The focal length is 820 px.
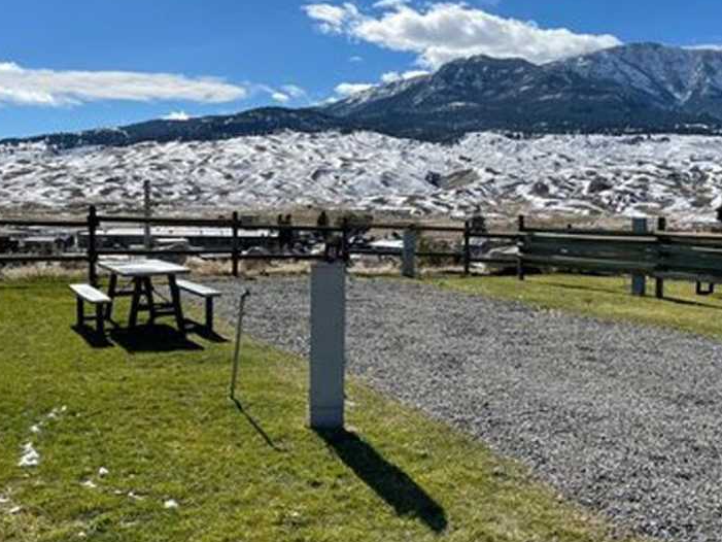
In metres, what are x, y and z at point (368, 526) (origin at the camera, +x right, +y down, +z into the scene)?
(0.04, 1.34, 4.34)

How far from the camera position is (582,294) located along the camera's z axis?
1560 centimetres

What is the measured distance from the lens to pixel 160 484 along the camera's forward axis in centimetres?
485

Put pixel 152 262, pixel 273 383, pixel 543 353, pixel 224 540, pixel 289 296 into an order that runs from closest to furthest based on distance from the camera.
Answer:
pixel 224 540
pixel 273 383
pixel 543 353
pixel 152 262
pixel 289 296

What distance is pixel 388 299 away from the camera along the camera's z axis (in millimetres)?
14305

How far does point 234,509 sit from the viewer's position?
451cm

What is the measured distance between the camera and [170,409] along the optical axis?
21.4 feet

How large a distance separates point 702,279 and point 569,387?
25.5ft

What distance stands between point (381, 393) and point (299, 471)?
91.4 inches

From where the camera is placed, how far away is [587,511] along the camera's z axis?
4576 mm

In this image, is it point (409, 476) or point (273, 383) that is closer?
point (409, 476)

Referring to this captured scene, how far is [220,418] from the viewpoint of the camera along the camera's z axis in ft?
20.6

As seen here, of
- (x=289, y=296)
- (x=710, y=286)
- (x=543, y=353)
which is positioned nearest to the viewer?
(x=543, y=353)

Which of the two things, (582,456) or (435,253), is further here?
(435,253)

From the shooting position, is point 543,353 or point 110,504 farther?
point 543,353

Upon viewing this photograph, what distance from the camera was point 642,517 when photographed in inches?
176

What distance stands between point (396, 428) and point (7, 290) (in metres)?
10.5

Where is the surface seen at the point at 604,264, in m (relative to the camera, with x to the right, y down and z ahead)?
(4.89, -0.13, 16.43)

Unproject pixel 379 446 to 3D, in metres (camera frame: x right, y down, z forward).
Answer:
(0.13, 1.21, 5.70)

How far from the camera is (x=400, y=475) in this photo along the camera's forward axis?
201 inches

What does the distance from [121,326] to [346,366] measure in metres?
3.69

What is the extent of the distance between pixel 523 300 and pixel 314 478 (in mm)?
10000

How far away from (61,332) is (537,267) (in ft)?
41.5
